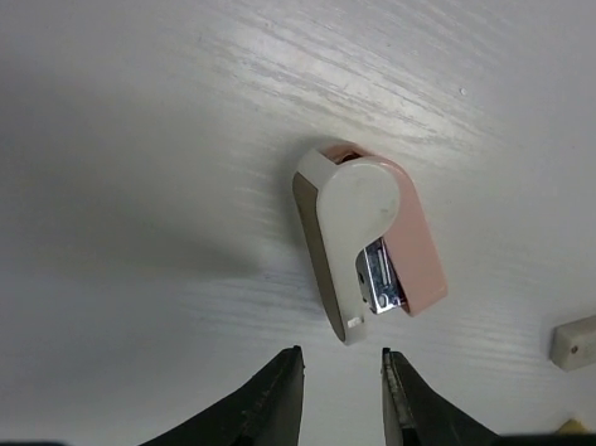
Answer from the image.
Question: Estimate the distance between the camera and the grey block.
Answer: The grey block is at a depth of 9.3in.

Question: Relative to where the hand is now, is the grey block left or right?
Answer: Measured against the claw, the grey block lies right.

